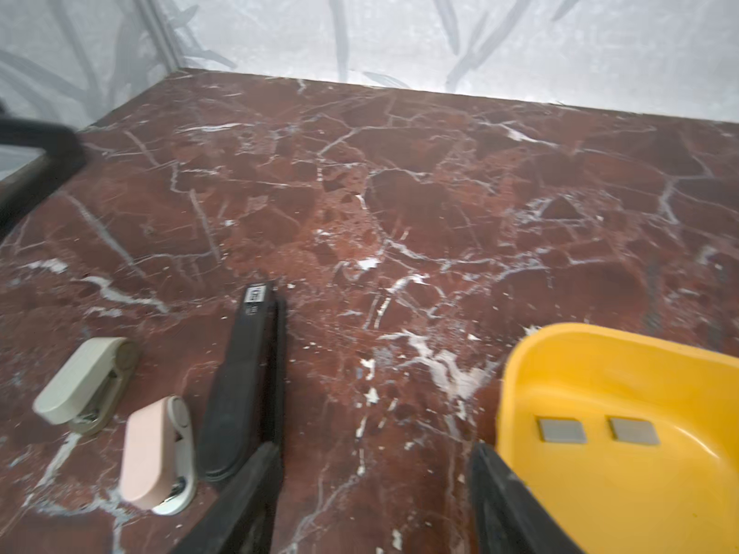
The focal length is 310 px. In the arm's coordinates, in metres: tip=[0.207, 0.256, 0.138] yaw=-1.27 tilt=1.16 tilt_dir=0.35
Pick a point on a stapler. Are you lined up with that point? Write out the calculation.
Stapler: pixel (82, 393)
Where the gripper would land if lowered vertically: (390, 507)
Offset right in the picture: about -0.209 m
Offset up in the picture: about 0.061 m
Picture right, in the arm's axes = (cos(yaw), sin(yaw)) = (cos(-1.27), sin(-1.27)) = (0.296, -0.955)
Picture up, in the arm's axes = (-sin(yaw), cos(yaw)) = (0.955, 0.296)
Move = offset right * picture right + offset up * picture up = -0.209 * (0.296, -0.955) + 0.061 * (0.955, 0.296) = (-0.004, 0.218) m
Goal = tip + move = (0.207, 0.256) + (-0.004, 0.218) = (0.203, 0.474) m
Length of the move = sqrt((-0.004)^2 + 0.218^2) = 0.218 m
Lined up (within 0.02 m)? 0.218 >= 0.02, so no
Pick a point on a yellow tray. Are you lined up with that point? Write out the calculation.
Yellow tray: pixel (716, 481)
Where the gripper would land if lowered vertically: (390, 507)
Offset right in the picture: about 0.196 m
Offset up in the picture: about 0.009 m
Picture right, in the arm's axes = (cos(yaw), sin(yaw)) = (cos(-1.27), sin(-1.27)) = (0.296, -0.955)
Picture up, in the arm's axes = (-sin(yaw), cos(yaw)) = (0.955, 0.296)
Move = offset right * picture right + offset up * picture up = 0.196 * (0.296, -0.955) + 0.009 * (0.955, 0.296) = (0.067, -0.185) m
Goal = tip + move = (0.207, 0.256) + (0.067, -0.185) = (0.274, 0.071) m
Length of the move = sqrt(0.067^2 + (-0.185)^2) = 0.197 m
Lined up (within 0.02 m)? 0.197 >= 0.02, so no
